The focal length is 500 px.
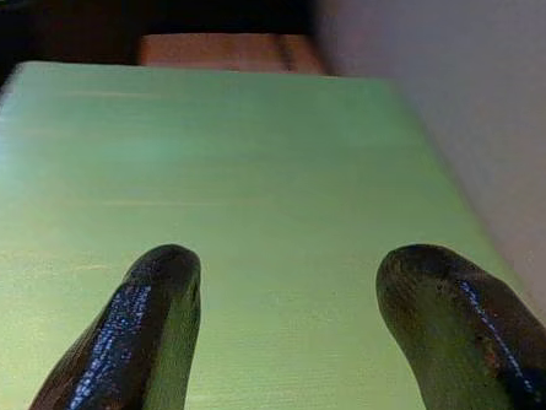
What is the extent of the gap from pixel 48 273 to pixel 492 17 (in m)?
0.414

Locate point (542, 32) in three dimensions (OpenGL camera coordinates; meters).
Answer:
(0.196, 0.125, -0.369)

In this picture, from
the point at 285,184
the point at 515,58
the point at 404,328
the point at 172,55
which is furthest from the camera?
the point at 172,55

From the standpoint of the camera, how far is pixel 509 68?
1.331 ft

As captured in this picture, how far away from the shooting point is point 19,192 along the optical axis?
430 millimetres

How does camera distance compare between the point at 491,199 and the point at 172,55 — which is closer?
the point at 491,199

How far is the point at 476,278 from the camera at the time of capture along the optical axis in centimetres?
8.0

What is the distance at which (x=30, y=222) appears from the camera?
403mm

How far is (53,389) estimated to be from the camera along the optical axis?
0.199ft

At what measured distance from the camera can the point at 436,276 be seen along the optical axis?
8.3cm

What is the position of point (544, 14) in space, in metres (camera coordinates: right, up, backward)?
(0.195, 0.137, -0.367)

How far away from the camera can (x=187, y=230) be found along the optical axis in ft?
1.352

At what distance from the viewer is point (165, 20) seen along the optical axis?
953 mm

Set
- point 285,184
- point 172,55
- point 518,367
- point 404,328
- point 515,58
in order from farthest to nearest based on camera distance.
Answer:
1. point 172,55
2. point 285,184
3. point 515,58
4. point 404,328
5. point 518,367

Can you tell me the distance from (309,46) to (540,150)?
0.644 metres

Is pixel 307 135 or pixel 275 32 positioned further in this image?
pixel 275 32

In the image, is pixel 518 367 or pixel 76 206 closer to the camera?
pixel 518 367

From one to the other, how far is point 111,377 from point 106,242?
35.3cm

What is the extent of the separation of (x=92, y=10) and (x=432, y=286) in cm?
99.4

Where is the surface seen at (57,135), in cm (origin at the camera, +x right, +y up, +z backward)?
(-21.9, 7.0, -49.8)

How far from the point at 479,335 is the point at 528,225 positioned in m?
0.361

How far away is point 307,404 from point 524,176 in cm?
24.5

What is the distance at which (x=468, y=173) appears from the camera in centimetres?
46.9
